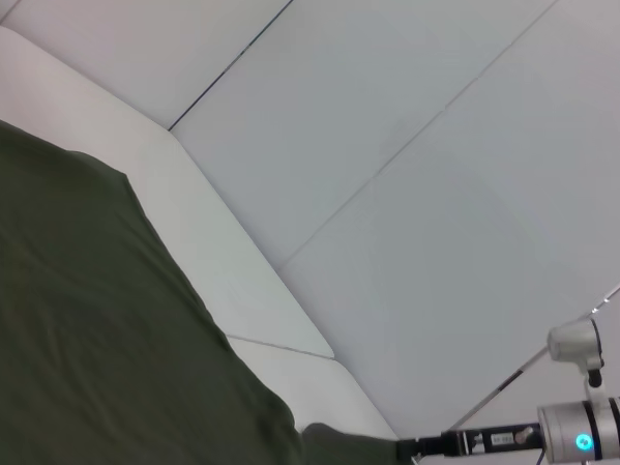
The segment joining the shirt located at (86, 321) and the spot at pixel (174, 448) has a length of 122 millimeters.
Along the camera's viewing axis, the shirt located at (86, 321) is 499 millimeters out.
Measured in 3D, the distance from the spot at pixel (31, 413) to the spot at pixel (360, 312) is 673 millimeters.
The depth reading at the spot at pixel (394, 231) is 1004 millimeters.
